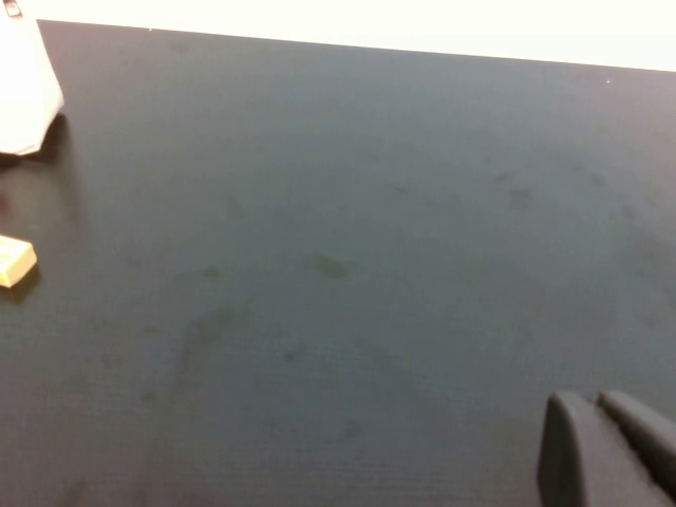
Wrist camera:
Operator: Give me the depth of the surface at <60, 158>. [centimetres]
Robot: About 31.5 centimetres from the camera.
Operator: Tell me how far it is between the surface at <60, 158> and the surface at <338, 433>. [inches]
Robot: That's roughly 7.7 inches.
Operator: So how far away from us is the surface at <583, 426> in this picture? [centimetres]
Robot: It's 9.8 centimetres away.
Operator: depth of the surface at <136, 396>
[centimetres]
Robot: It's roughly 22.5 centimetres from the lens.
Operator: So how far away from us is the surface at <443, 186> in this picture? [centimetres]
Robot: It's 34.3 centimetres away.
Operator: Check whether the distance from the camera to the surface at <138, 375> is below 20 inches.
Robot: Yes.
